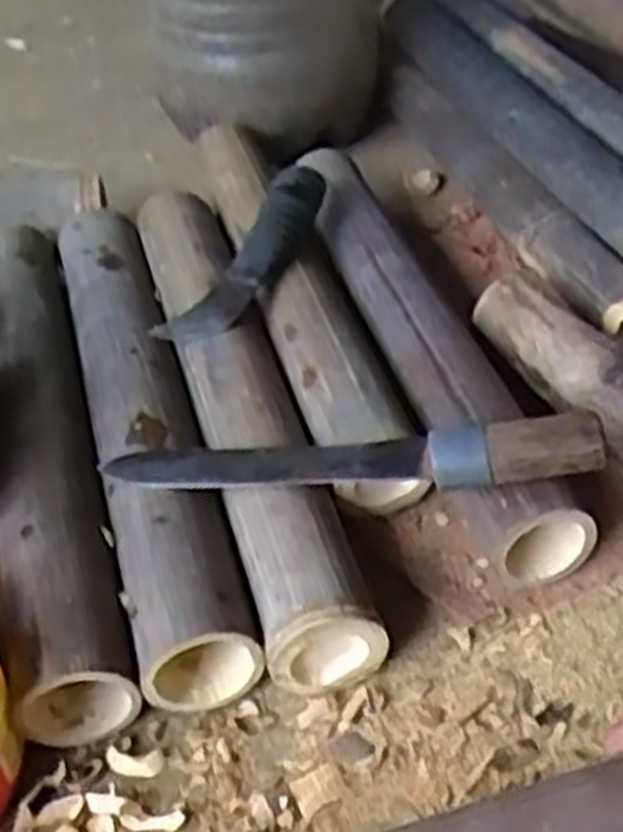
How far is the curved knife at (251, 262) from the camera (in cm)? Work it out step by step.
Edge pixels: (321, 173), (182, 342)
Actual size across the line of sight ≈ 18.0 cm
Size in pixels = √((321 - 182)² + (342 - 173)²) = 219 px
Focal length ≈ 1030 px
Depth = focal length · actual size / size in pixels = 1030 · 18.0 / 219 = 84.7 cm
